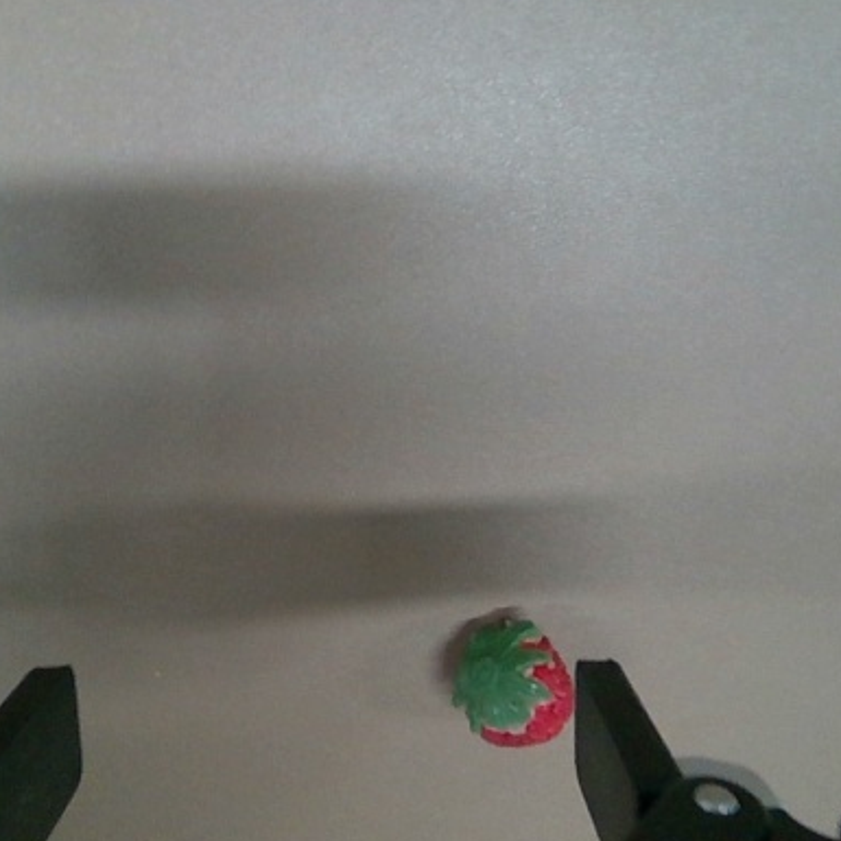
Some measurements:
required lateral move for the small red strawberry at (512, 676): right
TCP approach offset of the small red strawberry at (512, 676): 5 centimetres
